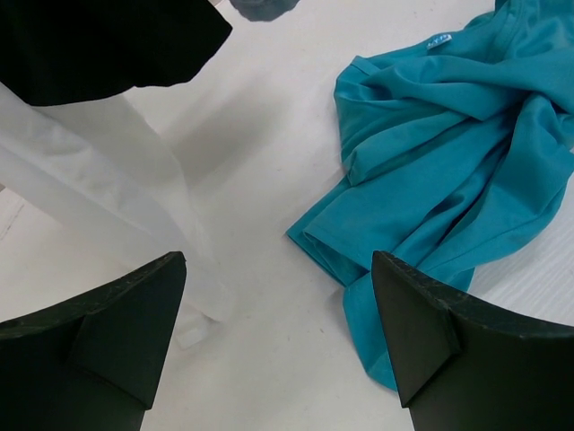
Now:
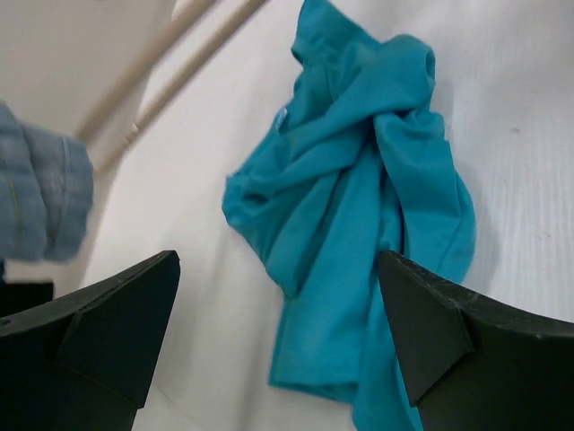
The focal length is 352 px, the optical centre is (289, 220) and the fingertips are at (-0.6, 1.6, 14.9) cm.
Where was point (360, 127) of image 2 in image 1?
[514, 94]
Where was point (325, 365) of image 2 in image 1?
[353, 243]
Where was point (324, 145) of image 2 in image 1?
[474, 87]
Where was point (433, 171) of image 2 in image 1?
[552, 168]
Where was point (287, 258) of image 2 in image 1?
[377, 152]
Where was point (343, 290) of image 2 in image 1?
[403, 206]
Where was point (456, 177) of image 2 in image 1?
[563, 185]
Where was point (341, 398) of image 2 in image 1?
[340, 276]
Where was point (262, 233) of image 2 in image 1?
[366, 120]
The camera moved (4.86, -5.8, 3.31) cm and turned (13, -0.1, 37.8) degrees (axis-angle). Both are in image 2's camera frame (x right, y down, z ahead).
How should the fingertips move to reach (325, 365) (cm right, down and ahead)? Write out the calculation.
In image 1: (353, 243)
Lens distortion: small
Corrected for the turn = (353, 243) rotated by (-13, 0.1, -37.8) degrees = (382, 273)
Parallax in y = 273 − 365 = -92 px
Pixels from centre = 273 − 220 = 53 px
Depth = (focal length × move down − pixels from centre × move ahead) ÷ parallax = (352 × (-5.8) − 53 × 3.31) ÷ (-92) = (-2041.6 − 175.43) ÷ (-92) = -2217.03 ÷ (-92) = 24.1 cm
Right of the camera = (x − centre x) × depth ÷ focal length = (325 − 289) × 24.1 ÷ 352 = 2.5 cm
Down from the camera = (y − centre y) × depth ÷ focal length = (365 − 220) × 24.1 ÷ 352 = 9.9 cm
From the fingertips = (right, down, depth) − fingertips = (2.5, 9.9, 24.1) − (-0.6, 1.6, 14.9) = (3.1, 8.3, 9.2) cm
If I closed now, would that point be between the fingertips? no
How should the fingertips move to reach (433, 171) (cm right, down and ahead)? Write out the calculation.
In image 1: (552, 168)
Lens distortion: small
Corrected for the turn = (552, 168) rotated by (-13, 0.1, -37.8) degrees = (480, 101)
Parallax in y = 101 − 171 = -70 px
Pixels from centre = 101 − 220 = -119 px
Depth = (focal length × move down − pixels from centre × move ahead) ÷ parallax = (352 × (-5.8) − (-119) × 3.31) ÷ (-70) = (-2041.6 − (-393.89)) ÷ (-70) = -1647.71 ÷ (-70) = 23.5 cm
Right of the camera = (x − centre x) × depth ÷ focal length = (433 − 289) × 23.5 ÷ 352 = 9.6 cm
Down from the camera = (y − centre y) × depth ÷ focal length = (171 − 220) × 23.5 ÷ 352 = -3.3 cm
From the fingertips = (right, down, depth) − fingertips = (9.6, -3.3, 23.5) − (-0.6, 1.6, 14.9) = (10.2, -4.9, 8.6) cm
If I closed now, would that point be between the fingertips? no
